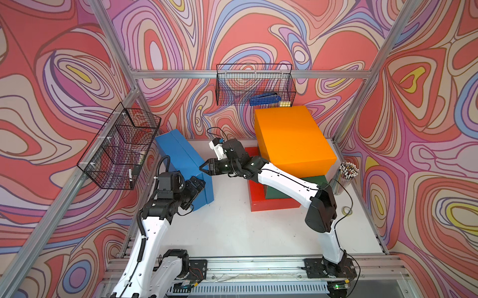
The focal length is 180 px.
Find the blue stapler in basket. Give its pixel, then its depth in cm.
(258, 99), 83.0 cm
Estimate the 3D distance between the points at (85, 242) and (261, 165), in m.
0.690
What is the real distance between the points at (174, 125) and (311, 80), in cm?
85.8
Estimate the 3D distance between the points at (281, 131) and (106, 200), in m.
0.792
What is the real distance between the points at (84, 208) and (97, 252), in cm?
19.1
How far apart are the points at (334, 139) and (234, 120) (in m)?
0.700
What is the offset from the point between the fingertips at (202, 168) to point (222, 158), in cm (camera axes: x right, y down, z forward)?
8.8, -4.1, -5.5
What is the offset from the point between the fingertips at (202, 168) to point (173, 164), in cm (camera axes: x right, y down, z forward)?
-12.5, -1.6, 0.0
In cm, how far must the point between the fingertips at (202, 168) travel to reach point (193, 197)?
13.8
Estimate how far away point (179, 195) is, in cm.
62.6
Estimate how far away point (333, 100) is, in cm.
105.3
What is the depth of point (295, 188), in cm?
53.7
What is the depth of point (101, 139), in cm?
70.6
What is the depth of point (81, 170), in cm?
60.3
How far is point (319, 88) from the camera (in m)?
1.007
